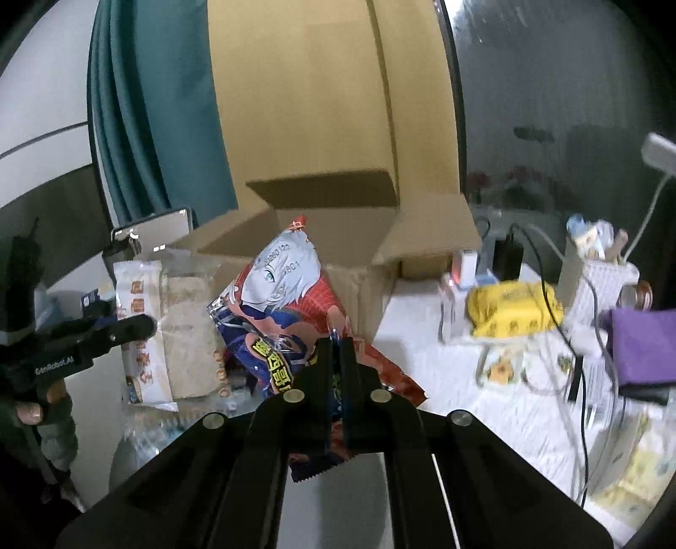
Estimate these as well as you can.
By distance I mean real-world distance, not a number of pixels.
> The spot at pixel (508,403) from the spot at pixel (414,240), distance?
21.6 cm
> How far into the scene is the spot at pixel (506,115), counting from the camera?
44.0 cm
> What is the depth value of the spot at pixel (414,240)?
27.6 cm
